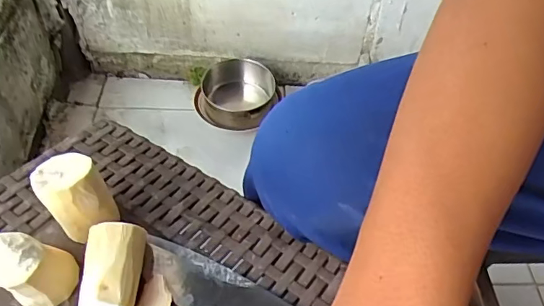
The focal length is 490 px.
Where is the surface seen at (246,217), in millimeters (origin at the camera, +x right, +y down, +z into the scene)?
(-18, 46, 356)

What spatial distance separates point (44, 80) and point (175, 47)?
27.1 cm

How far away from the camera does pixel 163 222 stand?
348 millimetres

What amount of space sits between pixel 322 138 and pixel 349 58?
33.16 inches

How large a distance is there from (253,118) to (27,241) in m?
0.69

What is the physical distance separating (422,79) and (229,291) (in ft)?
0.59

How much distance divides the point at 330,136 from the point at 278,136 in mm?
31

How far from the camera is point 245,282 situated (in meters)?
0.32

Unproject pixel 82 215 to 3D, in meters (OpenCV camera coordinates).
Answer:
(-0.119, 0.039, 0.310)

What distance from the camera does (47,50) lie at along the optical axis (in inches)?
38.60

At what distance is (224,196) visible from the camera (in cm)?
36.5

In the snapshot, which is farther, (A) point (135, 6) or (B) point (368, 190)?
(A) point (135, 6)

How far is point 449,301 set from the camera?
0.568ft

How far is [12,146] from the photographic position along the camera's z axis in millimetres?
832

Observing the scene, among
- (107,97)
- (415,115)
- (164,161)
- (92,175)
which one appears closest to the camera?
(415,115)

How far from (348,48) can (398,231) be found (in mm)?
916

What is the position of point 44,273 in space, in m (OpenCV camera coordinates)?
(-0.131, 0.069, 0.285)

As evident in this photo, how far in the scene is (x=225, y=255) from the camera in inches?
13.11

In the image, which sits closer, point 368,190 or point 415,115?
point 415,115

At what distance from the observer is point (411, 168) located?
20.0 cm

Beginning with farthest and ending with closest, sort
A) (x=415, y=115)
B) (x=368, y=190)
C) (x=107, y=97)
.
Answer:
(x=107, y=97) → (x=368, y=190) → (x=415, y=115)

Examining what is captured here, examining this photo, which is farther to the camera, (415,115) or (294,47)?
(294,47)

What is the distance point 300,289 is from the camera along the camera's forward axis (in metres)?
0.32
